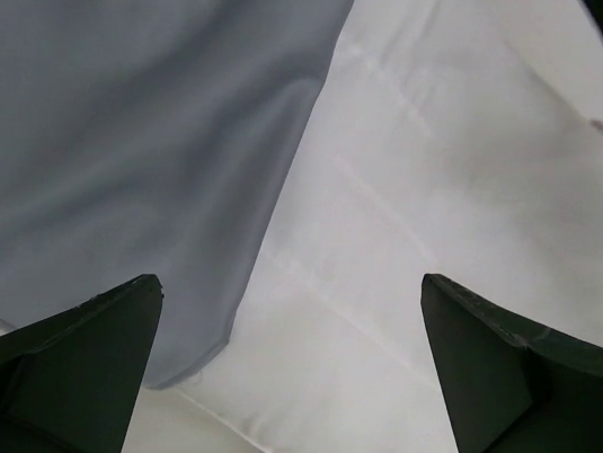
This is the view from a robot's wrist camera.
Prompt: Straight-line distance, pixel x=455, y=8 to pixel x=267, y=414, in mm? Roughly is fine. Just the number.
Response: 368

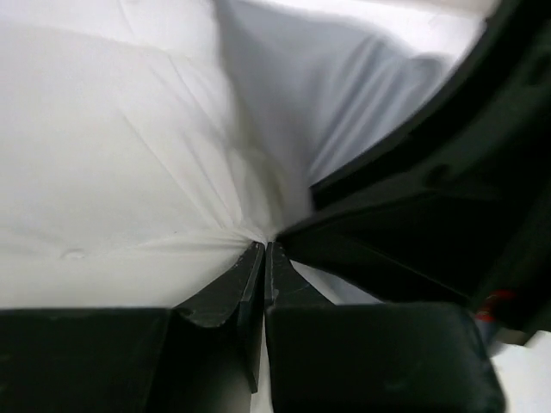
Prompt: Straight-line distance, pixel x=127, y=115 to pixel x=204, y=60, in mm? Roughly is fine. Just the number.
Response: 108

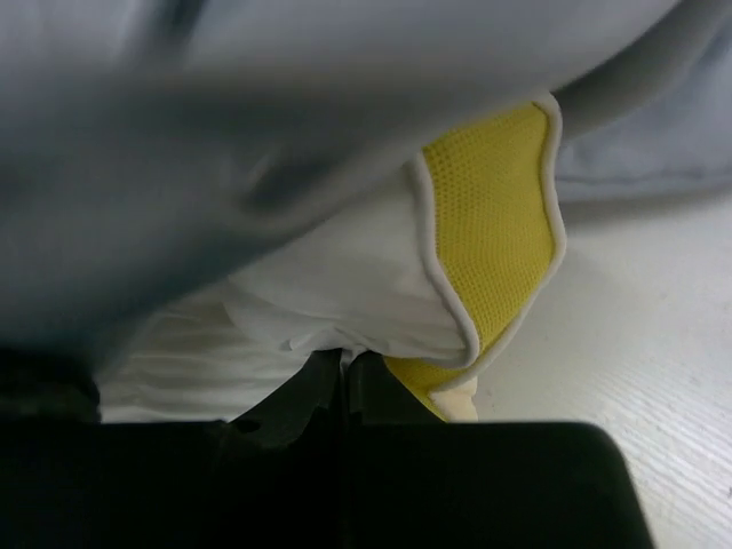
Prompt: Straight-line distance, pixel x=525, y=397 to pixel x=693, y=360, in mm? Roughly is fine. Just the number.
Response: 79

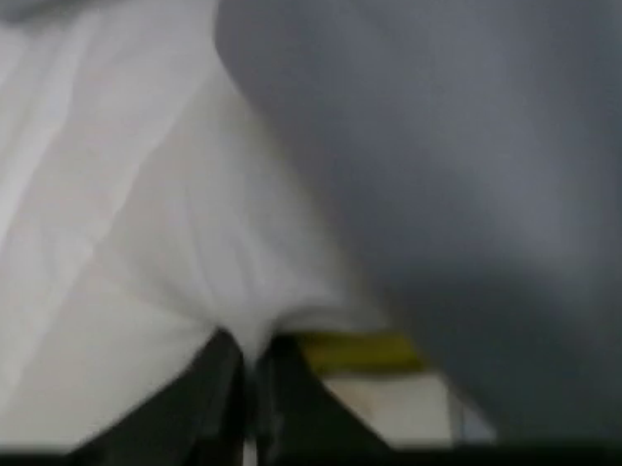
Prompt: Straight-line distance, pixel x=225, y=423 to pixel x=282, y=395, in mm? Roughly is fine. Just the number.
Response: 9

